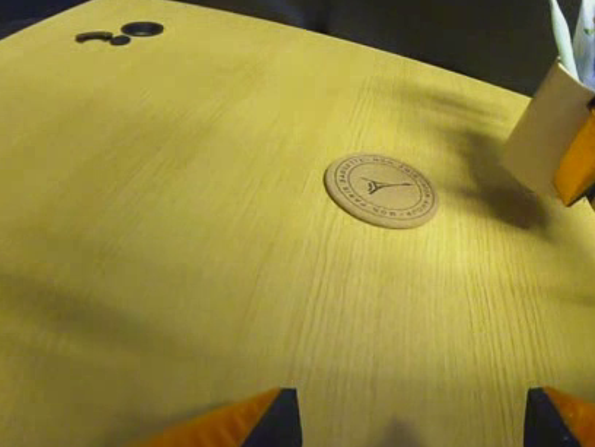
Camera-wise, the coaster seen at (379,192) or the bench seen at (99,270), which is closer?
The bench is in front.
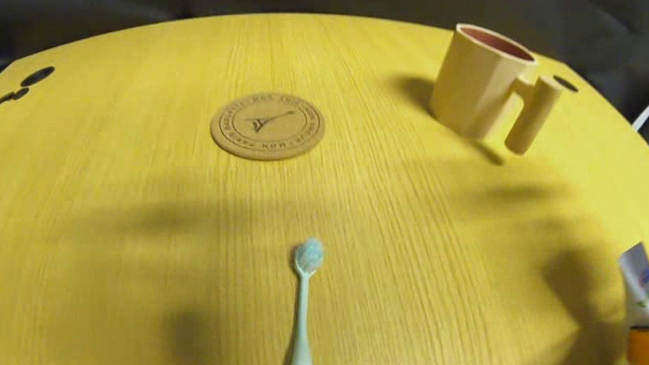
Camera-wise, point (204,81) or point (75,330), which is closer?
Point (75,330) is in front.
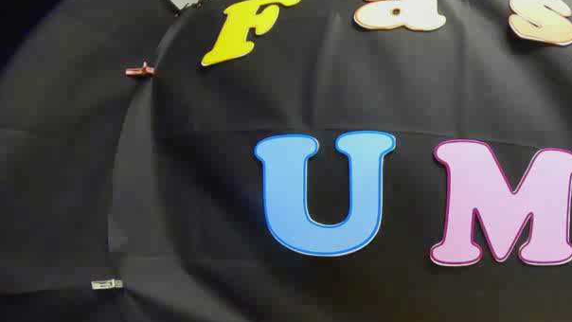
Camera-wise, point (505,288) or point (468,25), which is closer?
Point (505,288) is in front.
